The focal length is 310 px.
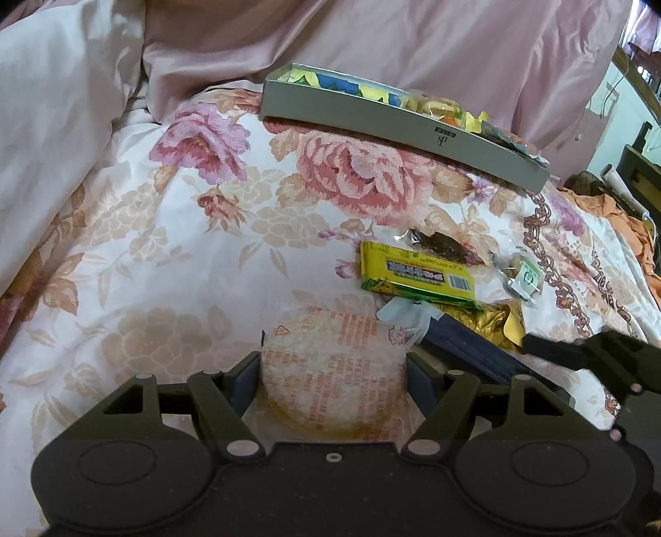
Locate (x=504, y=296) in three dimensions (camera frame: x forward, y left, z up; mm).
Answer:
(275, -171, -12)

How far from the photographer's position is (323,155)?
0.285m

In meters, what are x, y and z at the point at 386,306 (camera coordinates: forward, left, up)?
(0.224, -0.039, -0.016)

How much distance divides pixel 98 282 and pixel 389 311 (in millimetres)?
211

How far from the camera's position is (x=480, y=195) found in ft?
1.073

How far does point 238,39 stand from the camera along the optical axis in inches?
12.43

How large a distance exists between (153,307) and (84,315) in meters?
0.049

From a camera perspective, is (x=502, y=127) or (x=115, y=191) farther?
(x=502, y=127)

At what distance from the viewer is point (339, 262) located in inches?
9.56

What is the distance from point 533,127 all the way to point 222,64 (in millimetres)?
689

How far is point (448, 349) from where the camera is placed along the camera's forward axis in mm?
198

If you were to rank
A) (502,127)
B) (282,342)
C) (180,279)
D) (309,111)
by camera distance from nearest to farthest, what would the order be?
(282,342) < (180,279) < (309,111) < (502,127)

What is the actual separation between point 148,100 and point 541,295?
0.531m

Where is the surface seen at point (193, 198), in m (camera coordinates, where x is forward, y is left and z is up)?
(0.235, 0.118, 0.073)

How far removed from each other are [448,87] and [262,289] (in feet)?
1.842

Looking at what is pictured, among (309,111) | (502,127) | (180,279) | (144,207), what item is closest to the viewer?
(180,279)

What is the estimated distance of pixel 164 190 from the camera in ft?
0.753

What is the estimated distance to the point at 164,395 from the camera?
0.079 meters

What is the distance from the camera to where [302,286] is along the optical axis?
0.714 feet

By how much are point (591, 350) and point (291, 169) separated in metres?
0.296

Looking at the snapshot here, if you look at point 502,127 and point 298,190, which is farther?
point 502,127

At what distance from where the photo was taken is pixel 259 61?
349 millimetres

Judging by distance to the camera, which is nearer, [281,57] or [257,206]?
[257,206]
